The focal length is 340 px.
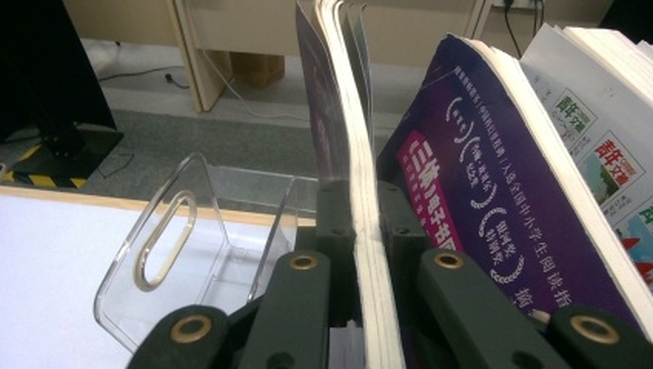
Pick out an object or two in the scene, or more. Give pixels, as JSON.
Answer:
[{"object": "thin book", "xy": [362, 176]}]

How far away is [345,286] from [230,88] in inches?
76.15

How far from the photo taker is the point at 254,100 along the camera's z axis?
1.793 metres

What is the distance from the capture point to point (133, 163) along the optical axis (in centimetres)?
140.4

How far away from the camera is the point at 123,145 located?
4.869 feet

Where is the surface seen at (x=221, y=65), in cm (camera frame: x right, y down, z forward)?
(-54.5, -62.1, 172.9)

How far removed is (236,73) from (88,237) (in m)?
1.670

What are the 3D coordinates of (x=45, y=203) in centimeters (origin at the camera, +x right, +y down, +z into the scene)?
(-34.3, 2.3, 40.5)

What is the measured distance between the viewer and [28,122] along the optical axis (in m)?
1.358

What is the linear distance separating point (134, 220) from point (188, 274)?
4.27 inches

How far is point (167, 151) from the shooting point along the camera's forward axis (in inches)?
57.74

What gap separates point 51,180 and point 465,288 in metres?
1.642

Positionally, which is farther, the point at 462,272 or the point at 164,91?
the point at 164,91

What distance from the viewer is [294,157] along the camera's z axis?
148.6 cm

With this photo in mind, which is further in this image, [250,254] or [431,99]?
[250,254]

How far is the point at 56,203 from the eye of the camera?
406 millimetres

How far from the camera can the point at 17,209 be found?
39.8cm

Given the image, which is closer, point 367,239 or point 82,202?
point 367,239
